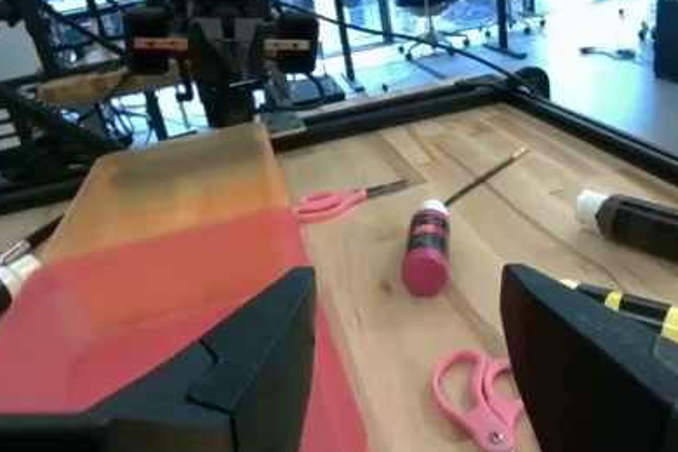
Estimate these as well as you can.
Pointing the fingers straight at the pink-handled scissors seen at (491,419) calls for a shift of 2 in to the right and 6 in down.
Along the gripper's pointing direction, the pink-handled scissors seen at (491,419) lies ahead of the fingertips by 5 in.
